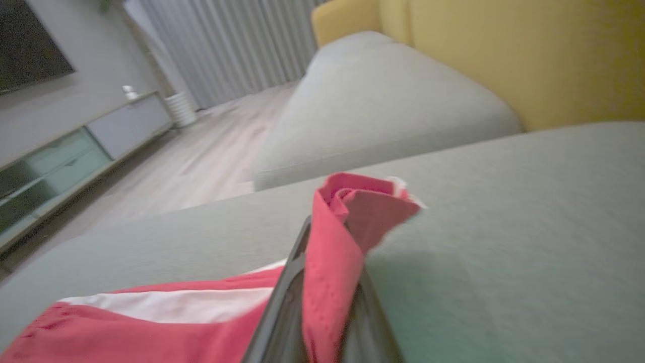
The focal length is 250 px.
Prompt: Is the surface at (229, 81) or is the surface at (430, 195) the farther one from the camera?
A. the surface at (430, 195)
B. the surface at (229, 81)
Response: B

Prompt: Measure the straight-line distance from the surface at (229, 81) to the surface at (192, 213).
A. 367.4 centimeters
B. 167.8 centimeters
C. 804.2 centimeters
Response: A

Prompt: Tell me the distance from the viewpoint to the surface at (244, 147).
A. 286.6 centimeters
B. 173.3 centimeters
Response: B

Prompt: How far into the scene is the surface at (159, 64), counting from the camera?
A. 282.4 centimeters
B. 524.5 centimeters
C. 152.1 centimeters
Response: A

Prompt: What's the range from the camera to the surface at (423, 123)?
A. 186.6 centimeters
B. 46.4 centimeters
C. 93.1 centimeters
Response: B

